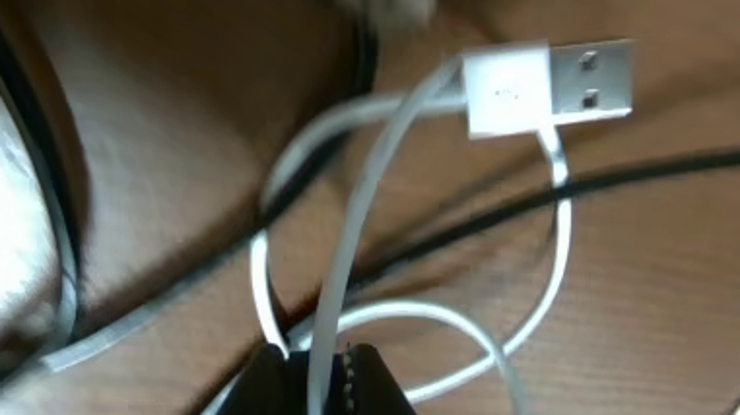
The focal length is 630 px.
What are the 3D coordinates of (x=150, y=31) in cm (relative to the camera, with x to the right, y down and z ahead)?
(-3.4, -2.7, 9.4)

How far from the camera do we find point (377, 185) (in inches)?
5.10

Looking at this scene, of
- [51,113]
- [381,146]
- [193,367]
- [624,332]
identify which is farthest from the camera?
[624,332]

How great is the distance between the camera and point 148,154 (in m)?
0.105

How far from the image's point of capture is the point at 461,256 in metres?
0.152

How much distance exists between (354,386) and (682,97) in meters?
0.114

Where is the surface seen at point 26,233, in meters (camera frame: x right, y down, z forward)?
(-0.059, 0.005, 0.104)

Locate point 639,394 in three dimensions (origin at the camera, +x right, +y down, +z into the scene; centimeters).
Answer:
(9.1, 6.3, 22.8)

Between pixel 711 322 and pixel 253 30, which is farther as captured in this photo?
pixel 711 322

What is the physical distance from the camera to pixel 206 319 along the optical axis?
13.1 cm

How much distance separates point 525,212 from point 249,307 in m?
0.067

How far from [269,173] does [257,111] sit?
0.013 meters

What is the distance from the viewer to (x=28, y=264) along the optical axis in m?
0.107

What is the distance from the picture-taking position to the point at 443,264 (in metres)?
0.151

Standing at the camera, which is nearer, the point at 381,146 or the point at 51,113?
the point at 51,113

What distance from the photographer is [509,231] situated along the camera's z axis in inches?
6.06

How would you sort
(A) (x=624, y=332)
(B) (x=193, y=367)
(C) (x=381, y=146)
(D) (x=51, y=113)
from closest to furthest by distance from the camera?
(D) (x=51, y=113) → (C) (x=381, y=146) → (B) (x=193, y=367) → (A) (x=624, y=332)

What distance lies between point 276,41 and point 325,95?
14mm

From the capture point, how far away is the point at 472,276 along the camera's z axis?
15.8 cm

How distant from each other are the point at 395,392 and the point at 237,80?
5.7 cm

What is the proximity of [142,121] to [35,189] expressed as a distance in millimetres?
21

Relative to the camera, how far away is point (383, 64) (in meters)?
0.114

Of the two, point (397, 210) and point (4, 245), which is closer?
point (4, 245)
